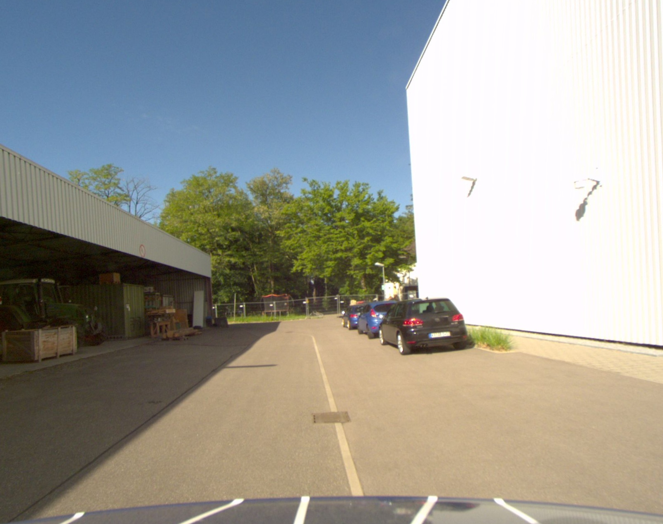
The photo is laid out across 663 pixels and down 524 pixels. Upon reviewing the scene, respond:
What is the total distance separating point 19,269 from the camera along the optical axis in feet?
74.2

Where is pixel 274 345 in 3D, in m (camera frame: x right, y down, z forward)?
(-2.41, 3.43, 15.02)

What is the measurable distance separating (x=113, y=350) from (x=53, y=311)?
9.57ft

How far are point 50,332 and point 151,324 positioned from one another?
25.4ft

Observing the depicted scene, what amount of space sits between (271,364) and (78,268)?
22.2m

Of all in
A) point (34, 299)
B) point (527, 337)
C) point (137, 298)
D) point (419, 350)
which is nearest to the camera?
point (419, 350)

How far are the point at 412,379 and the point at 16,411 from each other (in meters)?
7.26

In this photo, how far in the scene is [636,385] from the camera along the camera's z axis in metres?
6.06

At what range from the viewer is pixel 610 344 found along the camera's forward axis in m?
9.13

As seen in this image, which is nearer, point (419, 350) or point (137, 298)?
point (419, 350)

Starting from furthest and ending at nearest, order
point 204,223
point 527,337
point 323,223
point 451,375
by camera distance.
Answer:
point 323,223, point 204,223, point 527,337, point 451,375

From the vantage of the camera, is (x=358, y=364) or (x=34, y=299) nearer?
(x=358, y=364)

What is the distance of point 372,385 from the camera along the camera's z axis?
732cm

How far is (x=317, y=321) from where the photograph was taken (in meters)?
30.1

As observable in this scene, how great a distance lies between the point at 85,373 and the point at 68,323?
5.60m

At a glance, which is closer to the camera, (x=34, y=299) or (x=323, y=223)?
(x=34, y=299)

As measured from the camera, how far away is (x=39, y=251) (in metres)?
19.0

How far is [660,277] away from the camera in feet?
26.2

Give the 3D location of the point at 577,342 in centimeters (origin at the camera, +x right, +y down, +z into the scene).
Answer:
(652, 221, 1039)

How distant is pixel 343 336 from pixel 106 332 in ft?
35.0

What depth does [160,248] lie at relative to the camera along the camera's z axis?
18702mm

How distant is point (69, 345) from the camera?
11.8 m

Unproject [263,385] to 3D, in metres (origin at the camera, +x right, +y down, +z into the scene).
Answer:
(-1.47, 2.61, 7.66)
